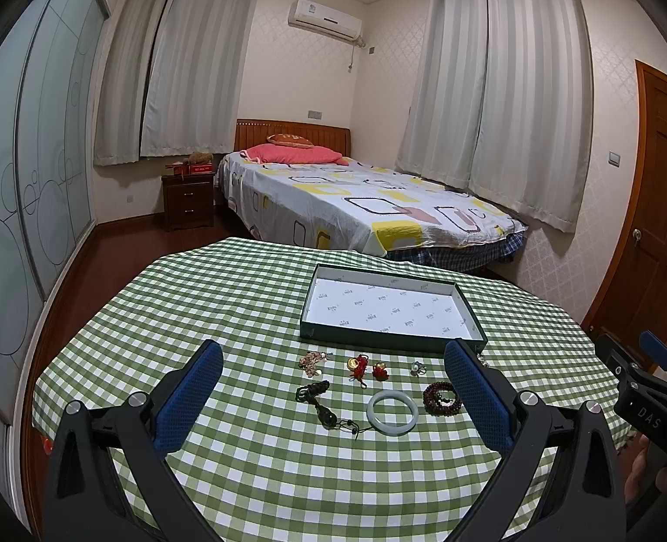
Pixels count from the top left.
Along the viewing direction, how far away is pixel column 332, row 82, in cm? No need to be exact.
about 251 centimeters
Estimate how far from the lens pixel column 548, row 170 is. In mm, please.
about 1236 millimeters
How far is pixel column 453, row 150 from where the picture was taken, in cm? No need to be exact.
about 180 centimeters
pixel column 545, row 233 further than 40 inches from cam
yes
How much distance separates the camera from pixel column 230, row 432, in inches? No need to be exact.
about 10 inches
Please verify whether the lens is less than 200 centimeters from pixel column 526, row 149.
yes
